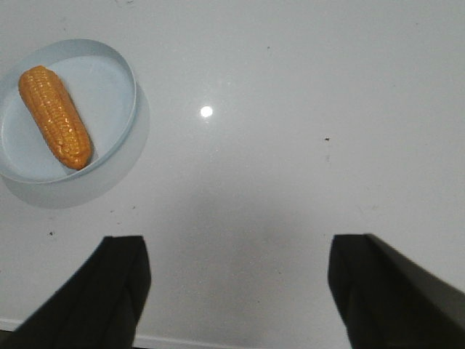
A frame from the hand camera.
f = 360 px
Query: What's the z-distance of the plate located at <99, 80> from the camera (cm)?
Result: 42.9 centimeters
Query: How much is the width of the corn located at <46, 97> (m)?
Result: 0.041 meters
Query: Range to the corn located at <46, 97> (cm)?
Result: 38.4 centimeters
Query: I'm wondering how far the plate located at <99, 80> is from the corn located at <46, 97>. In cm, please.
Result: 6.7 centimeters
